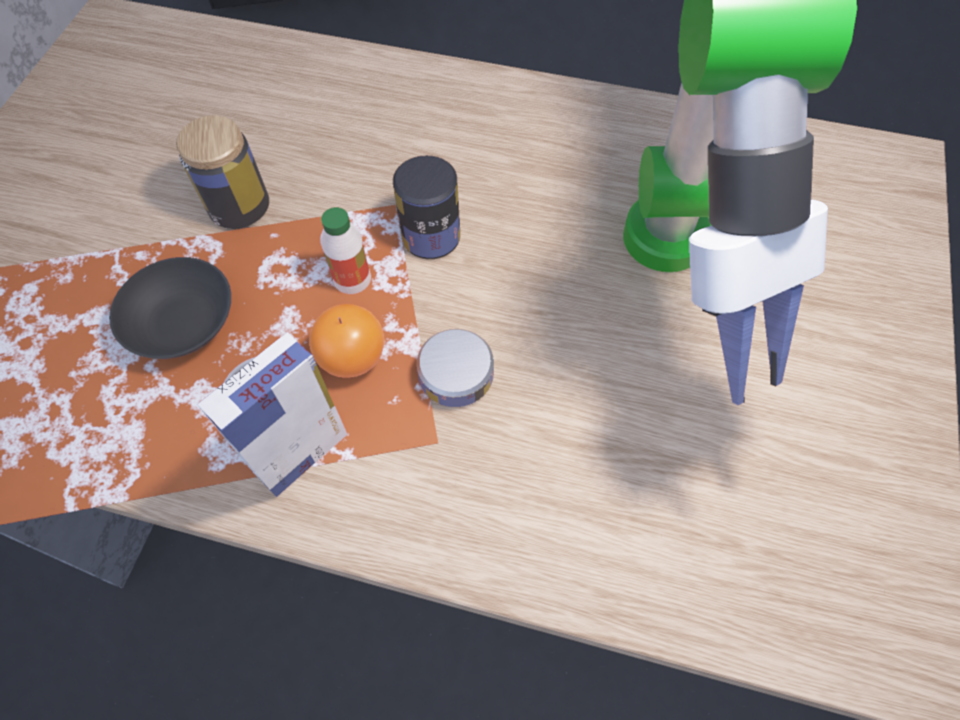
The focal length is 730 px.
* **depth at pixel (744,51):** 45 cm
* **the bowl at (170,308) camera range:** 87 cm
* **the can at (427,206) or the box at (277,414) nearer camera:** the box
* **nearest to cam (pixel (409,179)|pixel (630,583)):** pixel (630,583)
